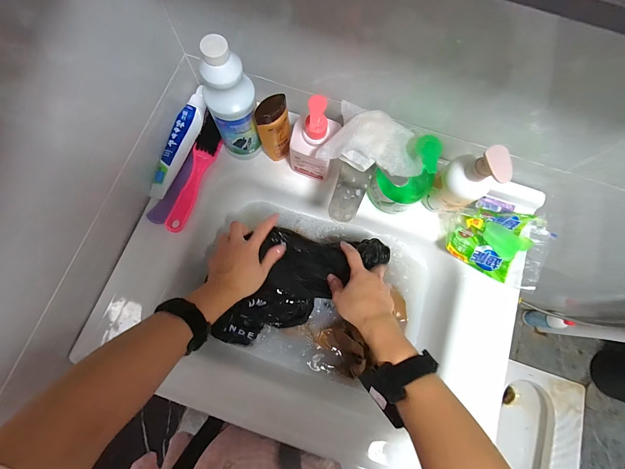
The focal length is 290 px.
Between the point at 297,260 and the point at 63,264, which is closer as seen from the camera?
the point at 63,264

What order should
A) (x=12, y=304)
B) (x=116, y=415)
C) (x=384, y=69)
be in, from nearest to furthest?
(x=116, y=415)
(x=12, y=304)
(x=384, y=69)

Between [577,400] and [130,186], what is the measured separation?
1.744 metres

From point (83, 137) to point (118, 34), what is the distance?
12.1 cm

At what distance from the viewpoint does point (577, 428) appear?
118.1 cm

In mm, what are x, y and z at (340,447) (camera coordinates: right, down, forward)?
(41, 318, 437)

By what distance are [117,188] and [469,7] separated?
0.535 metres

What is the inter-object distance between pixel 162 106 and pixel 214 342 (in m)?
0.367

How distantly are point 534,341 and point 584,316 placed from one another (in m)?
0.302

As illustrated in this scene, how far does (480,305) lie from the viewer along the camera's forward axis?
18.13 inches

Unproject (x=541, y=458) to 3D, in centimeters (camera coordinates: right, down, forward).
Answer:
(92.6, 90.8, 118.7)

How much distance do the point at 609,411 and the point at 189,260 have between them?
70.40 inches

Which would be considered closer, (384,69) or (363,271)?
(363,271)

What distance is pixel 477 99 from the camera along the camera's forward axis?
0.451 metres

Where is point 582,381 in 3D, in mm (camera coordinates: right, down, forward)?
(1138, 617, 1236)

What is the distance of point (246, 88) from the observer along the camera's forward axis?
0.376 m

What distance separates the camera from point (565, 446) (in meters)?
1.169

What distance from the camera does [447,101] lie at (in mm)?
459

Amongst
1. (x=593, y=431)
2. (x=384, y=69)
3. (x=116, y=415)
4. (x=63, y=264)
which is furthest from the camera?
(x=593, y=431)

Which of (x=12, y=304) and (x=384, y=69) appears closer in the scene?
(x=12, y=304)

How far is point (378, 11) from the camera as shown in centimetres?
40.8

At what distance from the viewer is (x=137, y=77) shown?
37.3 centimetres

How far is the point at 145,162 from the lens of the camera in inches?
17.47
